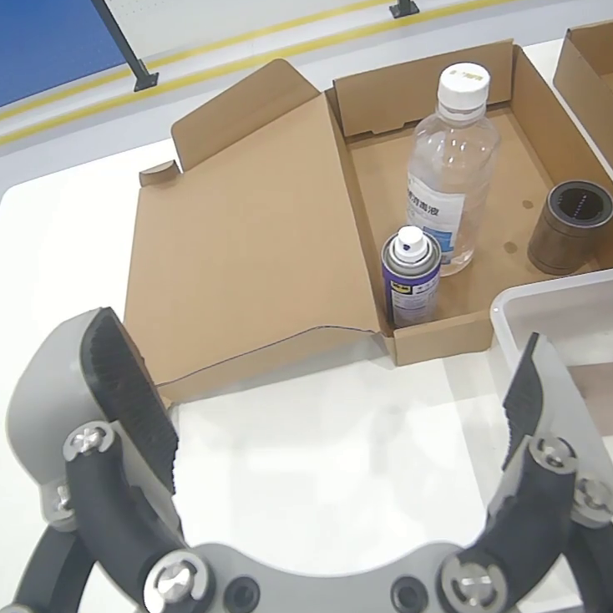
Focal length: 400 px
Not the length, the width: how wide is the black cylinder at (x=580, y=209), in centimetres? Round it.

About 5 centimetres

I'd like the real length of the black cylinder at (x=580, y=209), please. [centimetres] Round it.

About 8 centimetres

